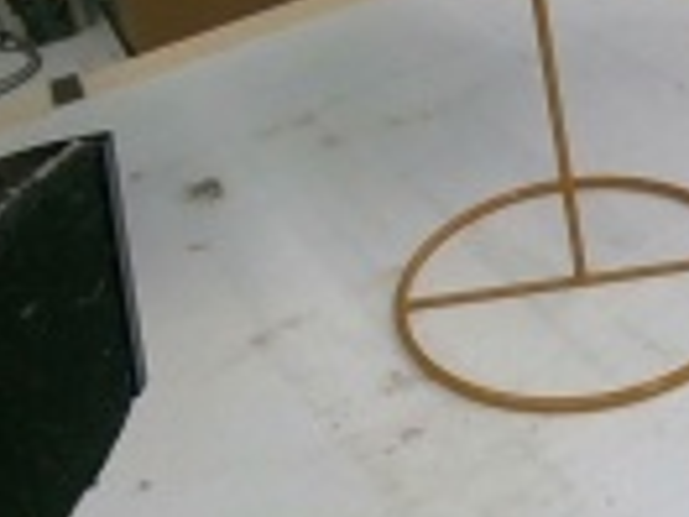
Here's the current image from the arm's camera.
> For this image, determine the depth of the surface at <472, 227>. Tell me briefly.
Its depth is about 538 mm.
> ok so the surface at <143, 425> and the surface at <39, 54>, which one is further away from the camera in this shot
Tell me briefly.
The surface at <39, 54> is farther.
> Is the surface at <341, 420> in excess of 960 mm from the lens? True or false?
false
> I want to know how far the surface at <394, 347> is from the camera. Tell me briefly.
Approximately 479 mm.
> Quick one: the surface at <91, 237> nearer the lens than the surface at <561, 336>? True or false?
true
